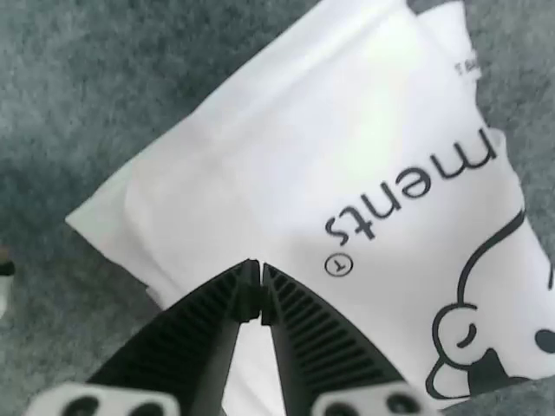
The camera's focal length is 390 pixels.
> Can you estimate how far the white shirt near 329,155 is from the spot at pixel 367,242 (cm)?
approximately 4.1 centimeters
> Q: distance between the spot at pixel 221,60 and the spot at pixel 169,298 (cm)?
approximately 10.8 centimeters
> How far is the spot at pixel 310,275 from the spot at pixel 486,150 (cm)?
approximately 9.3 centimeters
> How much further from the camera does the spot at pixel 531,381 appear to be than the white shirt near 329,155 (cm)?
approximately 3.7 centimeters
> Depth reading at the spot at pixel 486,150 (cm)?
approximately 16.8 centimeters
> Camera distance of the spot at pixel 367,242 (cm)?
approximately 17.1 centimeters
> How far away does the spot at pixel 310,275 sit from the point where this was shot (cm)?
approximately 17.2 centimeters
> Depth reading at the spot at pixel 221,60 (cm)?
approximately 15.5 centimeters
